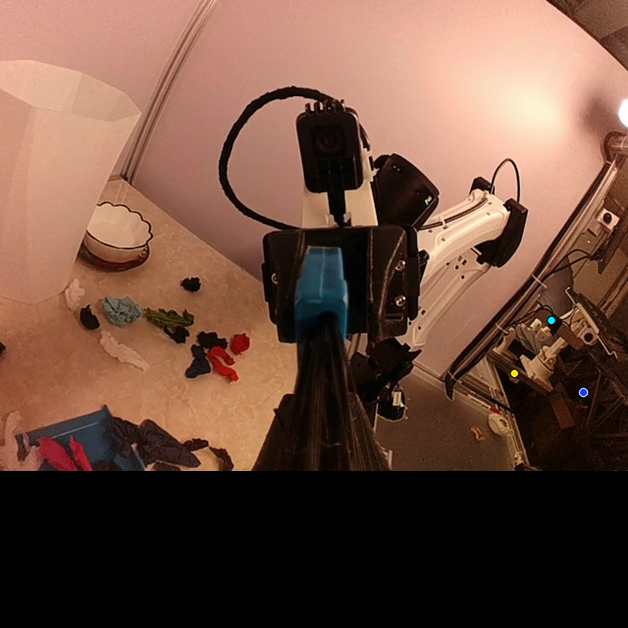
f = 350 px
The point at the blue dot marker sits 252.5 centimeters from the camera.
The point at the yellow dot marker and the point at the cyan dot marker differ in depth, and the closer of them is the point at the cyan dot marker.
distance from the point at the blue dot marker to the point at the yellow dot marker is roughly 264.3 centimeters
